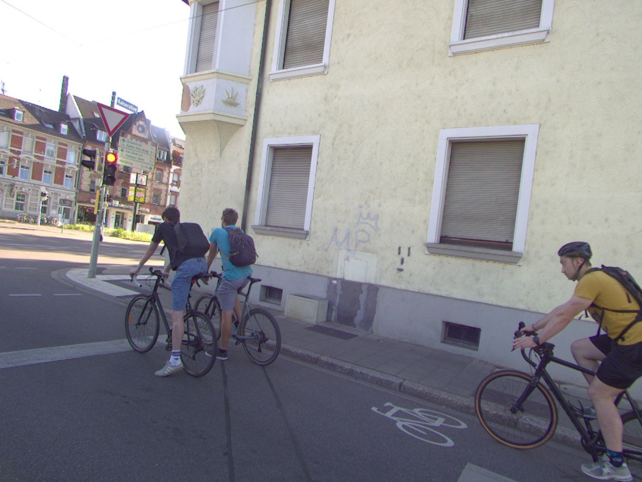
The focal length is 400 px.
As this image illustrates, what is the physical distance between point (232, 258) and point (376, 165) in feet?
11.7

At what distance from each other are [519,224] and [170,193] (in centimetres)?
6835

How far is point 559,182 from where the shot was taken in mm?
5773

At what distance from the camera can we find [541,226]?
5.87 meters

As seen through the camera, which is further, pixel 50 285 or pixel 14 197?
pixel 14 197

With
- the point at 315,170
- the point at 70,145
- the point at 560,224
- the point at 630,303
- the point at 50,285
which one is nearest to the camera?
the point at 630,303

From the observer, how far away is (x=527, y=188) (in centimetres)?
601

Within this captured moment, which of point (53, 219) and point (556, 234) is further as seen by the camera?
point (53, 219)

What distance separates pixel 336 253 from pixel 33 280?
7012 millimetres

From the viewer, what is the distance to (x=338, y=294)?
7593mm

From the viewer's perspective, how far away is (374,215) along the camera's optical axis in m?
7.42

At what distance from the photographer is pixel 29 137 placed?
166 feet

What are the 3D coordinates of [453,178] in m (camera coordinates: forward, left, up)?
(6.81, -2.29, 1.04)

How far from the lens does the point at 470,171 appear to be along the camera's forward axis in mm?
6677

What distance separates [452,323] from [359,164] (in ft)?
10.8

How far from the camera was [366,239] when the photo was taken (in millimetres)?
7453

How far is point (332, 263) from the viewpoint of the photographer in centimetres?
781

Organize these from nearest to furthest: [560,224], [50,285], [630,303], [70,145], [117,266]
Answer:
1. [630,303]
2. [560,224]
3. [50,285]
4. [117,266]
5. [70,145]

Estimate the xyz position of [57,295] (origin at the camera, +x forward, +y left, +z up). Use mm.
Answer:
(7747, 5060, -1022)

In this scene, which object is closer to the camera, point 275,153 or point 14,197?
point 275,153

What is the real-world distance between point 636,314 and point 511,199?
3.66 m

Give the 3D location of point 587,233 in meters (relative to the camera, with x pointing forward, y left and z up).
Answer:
(5.56, -3.81, 0.09)

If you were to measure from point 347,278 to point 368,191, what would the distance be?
1.65m
